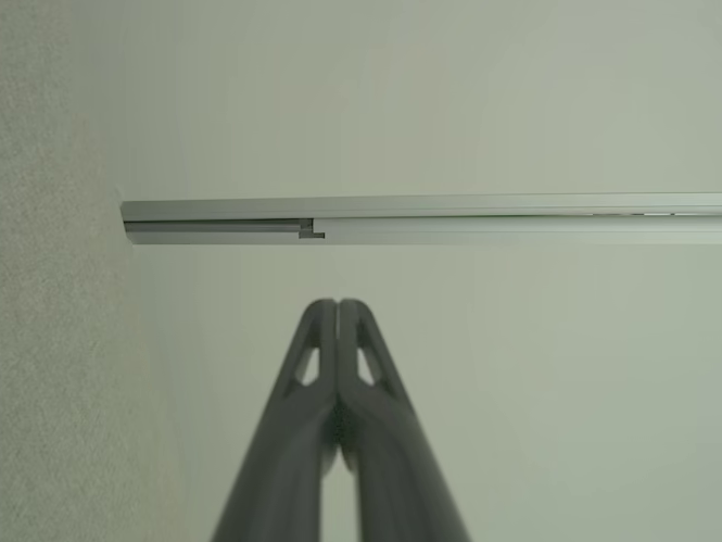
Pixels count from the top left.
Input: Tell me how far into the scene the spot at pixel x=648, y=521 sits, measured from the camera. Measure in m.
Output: Maybe 0.977 metres.
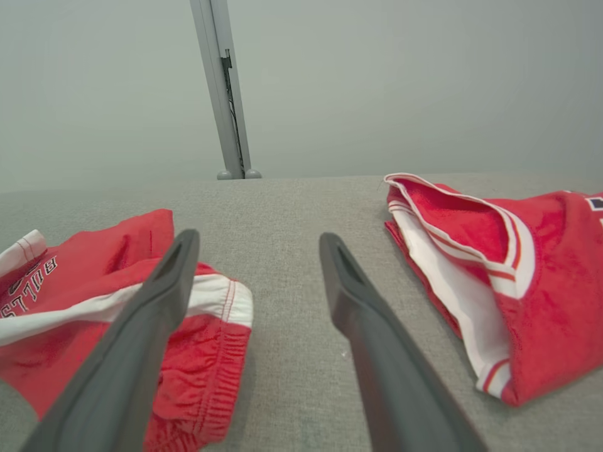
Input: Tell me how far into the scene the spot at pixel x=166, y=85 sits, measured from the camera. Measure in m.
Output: Maybe 0.616 metres.
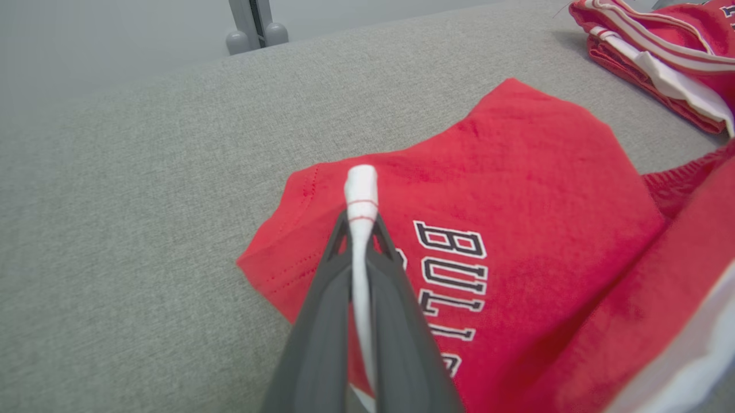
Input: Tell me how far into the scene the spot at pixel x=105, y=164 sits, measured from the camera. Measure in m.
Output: Maybe 0.187 metres.
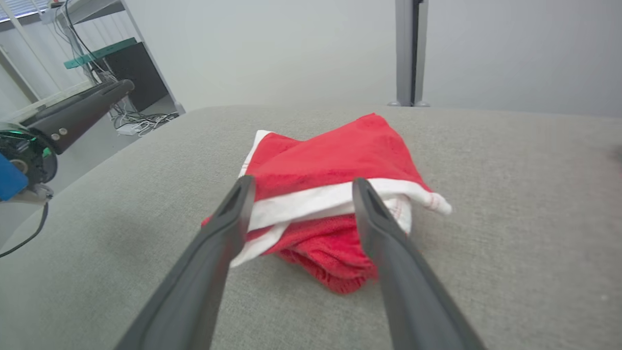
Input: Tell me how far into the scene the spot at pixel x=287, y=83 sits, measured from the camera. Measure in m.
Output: Maybe 0.808 metres.
